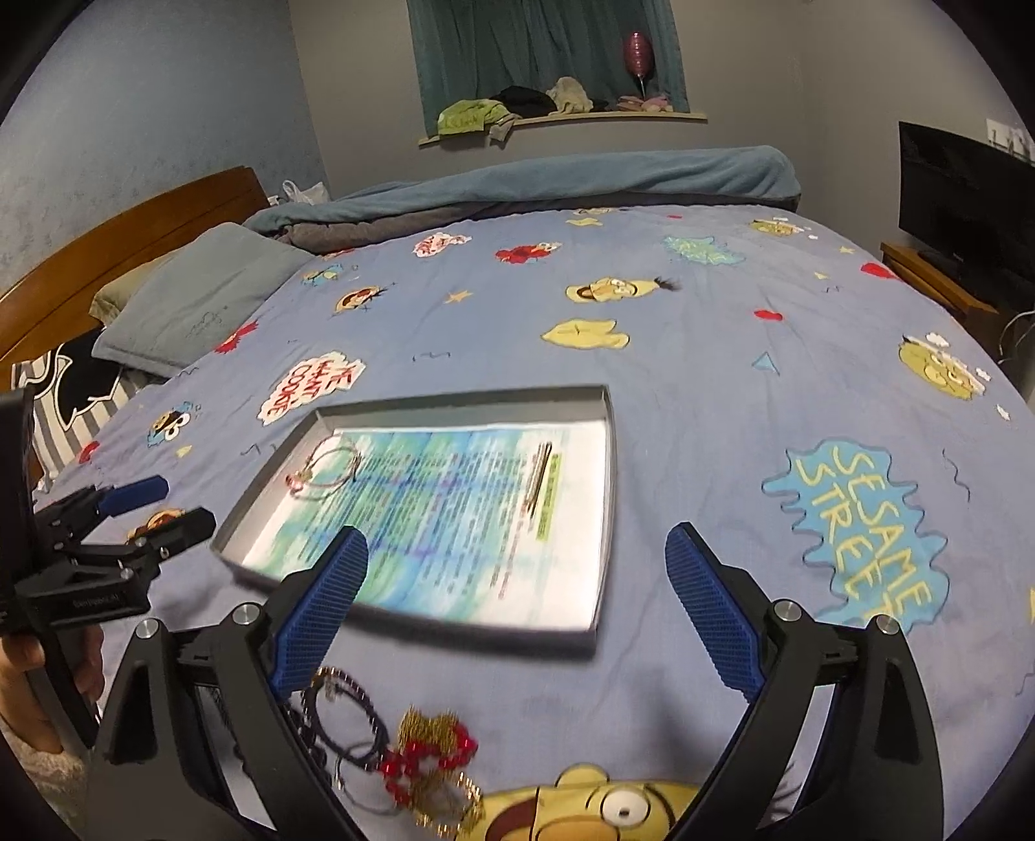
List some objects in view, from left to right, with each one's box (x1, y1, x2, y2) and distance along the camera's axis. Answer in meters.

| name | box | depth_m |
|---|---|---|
| blue blanket | [53, 205, 1035, 831] | 0.241 |
| shallow gray box | [211, 386, 616, 653] | 0.266 |
| blue blanket | [245, 146, 801, 234] | 0.787 |

